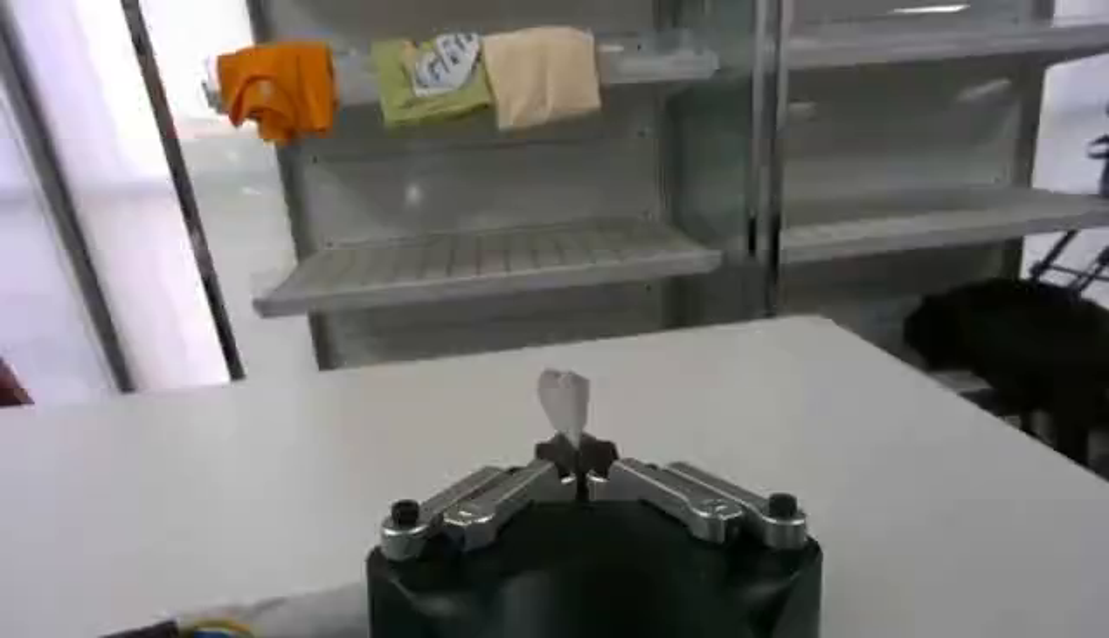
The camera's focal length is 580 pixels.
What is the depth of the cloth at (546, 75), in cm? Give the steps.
True size ≈ 18.9 cm
Opposite edges: (490, 84), (596, 67)
Size in the image = √((596 − 490)² + (84 − 67)²) = 107 px
Distance = focal length × true size / size in the image = 580 × 18.9 / 107 = 102.4 cm
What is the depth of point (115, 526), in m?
0.361
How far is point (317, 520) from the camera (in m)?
0.353
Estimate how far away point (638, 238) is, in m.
1.295
